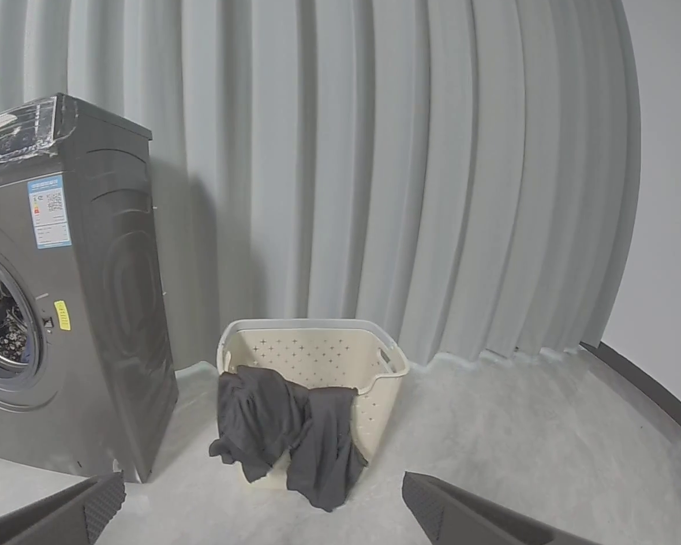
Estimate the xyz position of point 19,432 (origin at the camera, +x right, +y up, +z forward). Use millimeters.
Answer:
(-744, -360, 371)

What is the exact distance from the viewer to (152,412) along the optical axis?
601mm

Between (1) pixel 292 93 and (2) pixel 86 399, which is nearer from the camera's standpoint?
(2) pixel 86 399

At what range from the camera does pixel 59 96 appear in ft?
0.93

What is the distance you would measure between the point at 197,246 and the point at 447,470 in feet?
3.37

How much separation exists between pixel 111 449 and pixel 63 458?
176 mm

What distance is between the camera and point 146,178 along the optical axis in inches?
25.22

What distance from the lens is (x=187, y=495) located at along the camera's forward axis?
514 millimetres

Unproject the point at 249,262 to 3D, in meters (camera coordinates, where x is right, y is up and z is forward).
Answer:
(-0.307, 0.038, 1.003)

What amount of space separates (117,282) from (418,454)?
2.938 feet

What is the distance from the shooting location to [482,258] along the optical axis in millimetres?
1200

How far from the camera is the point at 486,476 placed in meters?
0.72

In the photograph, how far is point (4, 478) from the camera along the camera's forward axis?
1.089 ft

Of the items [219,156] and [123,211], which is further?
[219,156]

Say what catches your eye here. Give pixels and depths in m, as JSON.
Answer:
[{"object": "cream laundry basket", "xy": [330, 357], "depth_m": 0.781}, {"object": "grey washing machine", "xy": [35, 286], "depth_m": 0.335}, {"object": "black garment", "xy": [290, 430], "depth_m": 0.474}]

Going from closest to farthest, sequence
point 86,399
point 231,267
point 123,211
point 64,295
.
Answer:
point 64,295, point 86,399, point 123,211, point 231,267

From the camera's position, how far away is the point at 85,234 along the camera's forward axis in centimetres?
36.6

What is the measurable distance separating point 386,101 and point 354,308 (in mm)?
715
